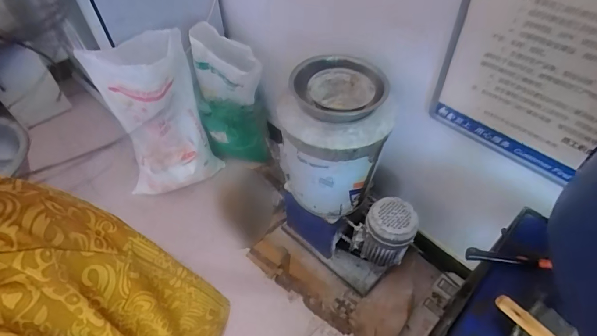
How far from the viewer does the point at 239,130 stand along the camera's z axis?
64.77 inches

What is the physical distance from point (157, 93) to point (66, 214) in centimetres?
122.6

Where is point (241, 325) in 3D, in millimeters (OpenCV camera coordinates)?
(-219, 603, 1323)

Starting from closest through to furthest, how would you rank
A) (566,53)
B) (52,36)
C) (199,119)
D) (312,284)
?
(566,53) → (312,284) → (199,119) → (52,36)

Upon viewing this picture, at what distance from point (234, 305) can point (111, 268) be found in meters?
1.238

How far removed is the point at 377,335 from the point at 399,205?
0.485 m

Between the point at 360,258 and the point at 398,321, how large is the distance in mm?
271

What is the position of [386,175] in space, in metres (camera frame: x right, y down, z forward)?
(0.334, 0.027, 1.310)

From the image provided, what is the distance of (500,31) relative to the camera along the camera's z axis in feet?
2.548

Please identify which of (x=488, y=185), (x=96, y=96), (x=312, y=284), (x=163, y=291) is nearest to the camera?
(x=163, y=291)

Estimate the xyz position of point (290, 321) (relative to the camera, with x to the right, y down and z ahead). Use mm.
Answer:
(-31, 592, 1335)

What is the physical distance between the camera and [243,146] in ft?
5.576

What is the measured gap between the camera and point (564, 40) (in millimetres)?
683

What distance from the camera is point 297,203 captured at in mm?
1313

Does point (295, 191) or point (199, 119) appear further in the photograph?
point (199, 119)

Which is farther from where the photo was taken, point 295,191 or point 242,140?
point 242,140

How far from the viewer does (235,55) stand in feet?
4.356

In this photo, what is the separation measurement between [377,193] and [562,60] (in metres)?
0.778

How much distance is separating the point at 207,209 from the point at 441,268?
1.084 metres

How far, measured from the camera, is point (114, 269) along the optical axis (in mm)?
223

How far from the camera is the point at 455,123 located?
982 millimetres

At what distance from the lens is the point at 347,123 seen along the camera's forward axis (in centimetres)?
93.1

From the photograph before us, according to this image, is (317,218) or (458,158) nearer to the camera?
(458,158)
